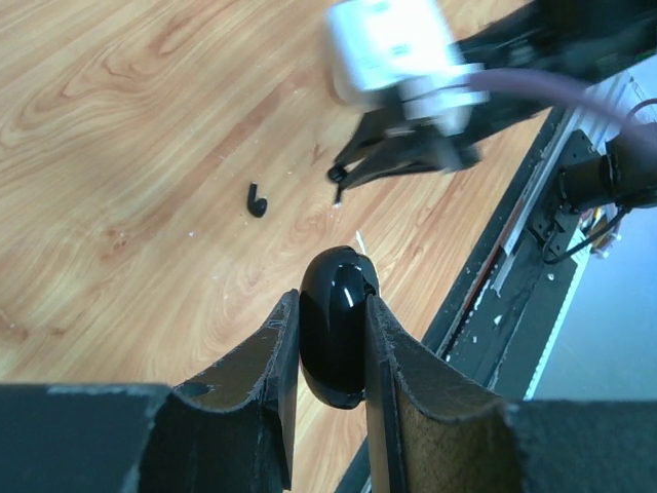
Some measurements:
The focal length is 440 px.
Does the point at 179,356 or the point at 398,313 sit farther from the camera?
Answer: point at 398,313
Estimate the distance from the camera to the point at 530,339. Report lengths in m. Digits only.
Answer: 0.521
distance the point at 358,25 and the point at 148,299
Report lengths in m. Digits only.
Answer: 0.256
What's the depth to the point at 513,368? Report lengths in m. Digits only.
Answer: 0.500
